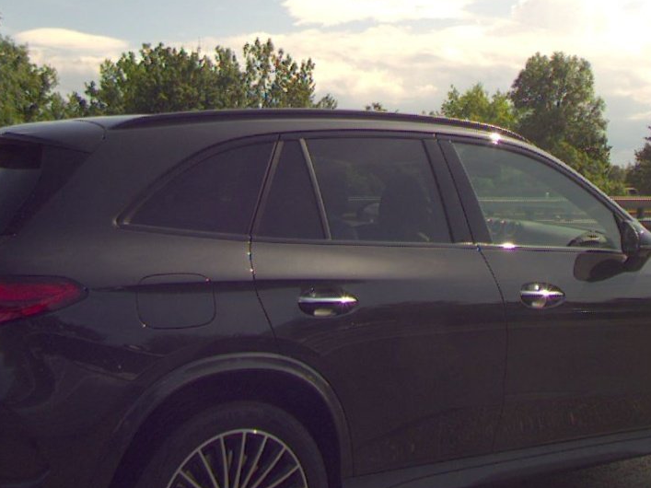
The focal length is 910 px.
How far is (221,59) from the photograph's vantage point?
40.5 metres

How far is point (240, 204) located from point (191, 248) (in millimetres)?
1373

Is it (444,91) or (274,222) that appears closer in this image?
(274,222)

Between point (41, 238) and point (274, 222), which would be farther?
point (274, 222)

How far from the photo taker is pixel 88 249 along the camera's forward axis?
2.60 m

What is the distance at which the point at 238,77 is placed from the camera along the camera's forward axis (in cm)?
4116

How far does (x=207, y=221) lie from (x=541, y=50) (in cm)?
5133

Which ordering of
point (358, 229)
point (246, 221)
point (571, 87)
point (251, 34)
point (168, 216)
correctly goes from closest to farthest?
point (358, 229) → point (168, 216) → point (246, 221) → point (251, 34) → point (571, 87)

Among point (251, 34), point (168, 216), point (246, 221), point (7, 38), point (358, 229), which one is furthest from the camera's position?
point (251, 34)

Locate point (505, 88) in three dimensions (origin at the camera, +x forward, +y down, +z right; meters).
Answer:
(53.13, -8.75, 10.41)

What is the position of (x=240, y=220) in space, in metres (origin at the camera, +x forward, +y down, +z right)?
(4.10, -0.10, -0.39)

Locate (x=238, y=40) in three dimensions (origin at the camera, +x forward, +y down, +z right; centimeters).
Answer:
(4192, -924, -411)

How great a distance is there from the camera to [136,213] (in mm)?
2959

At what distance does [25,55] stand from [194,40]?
14604mm

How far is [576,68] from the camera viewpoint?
51.7 meters

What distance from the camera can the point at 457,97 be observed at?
6153 centimetres

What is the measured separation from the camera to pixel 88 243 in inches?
107

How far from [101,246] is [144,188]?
0.27 metres

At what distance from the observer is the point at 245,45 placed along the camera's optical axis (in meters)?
42.0

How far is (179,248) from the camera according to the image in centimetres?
292

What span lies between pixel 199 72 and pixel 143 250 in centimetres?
3481

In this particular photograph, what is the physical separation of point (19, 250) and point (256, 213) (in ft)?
6.39

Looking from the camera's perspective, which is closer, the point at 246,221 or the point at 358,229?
the point at 358,229
